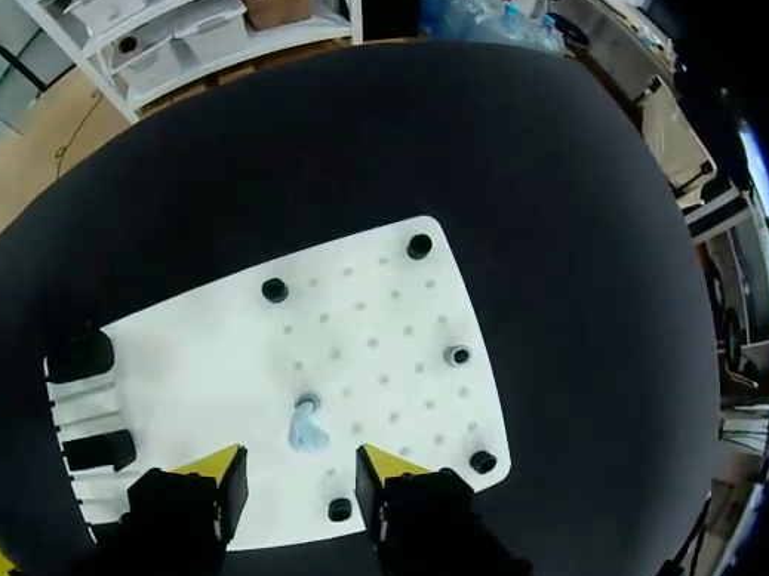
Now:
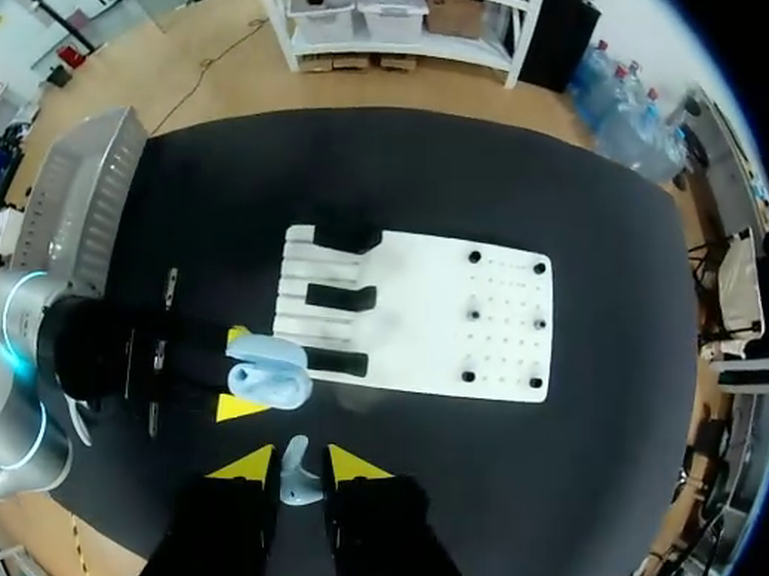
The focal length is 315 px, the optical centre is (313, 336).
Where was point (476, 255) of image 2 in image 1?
[275, 285]
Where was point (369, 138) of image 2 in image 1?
[108, 180]
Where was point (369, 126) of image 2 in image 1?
[109, 164]
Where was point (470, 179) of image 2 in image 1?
[248, 157]
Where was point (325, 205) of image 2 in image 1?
[72, 306]
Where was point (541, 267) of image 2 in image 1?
[421, 241]
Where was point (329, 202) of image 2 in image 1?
[75, 300]
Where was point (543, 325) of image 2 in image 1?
[463, 352]
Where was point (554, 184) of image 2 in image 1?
[402, 97]
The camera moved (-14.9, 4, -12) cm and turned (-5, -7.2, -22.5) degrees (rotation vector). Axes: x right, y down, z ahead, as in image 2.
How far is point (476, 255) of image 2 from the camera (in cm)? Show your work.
Match in image 1: (275, 285)
Lens distortion: too large to triangulate
Depth ≈ 27.3 cm
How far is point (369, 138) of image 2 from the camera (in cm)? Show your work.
Match in image 1: (108, 180)
Lens distortion: too large to triangulate
Depth ≈ 32.0 cm
